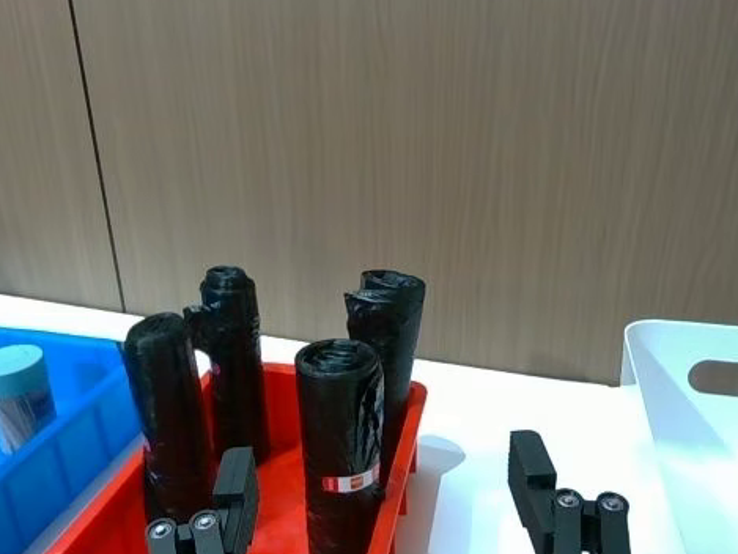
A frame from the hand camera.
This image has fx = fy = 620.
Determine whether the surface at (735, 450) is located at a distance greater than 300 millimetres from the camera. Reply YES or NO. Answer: YES
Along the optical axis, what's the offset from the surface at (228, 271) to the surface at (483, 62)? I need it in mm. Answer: approximately 73 millimetres
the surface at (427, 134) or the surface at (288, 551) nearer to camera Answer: the surface at (288, 551)
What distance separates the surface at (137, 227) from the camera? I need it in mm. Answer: approximately 700 millimetres
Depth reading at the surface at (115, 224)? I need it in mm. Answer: approximately 708 millimetres
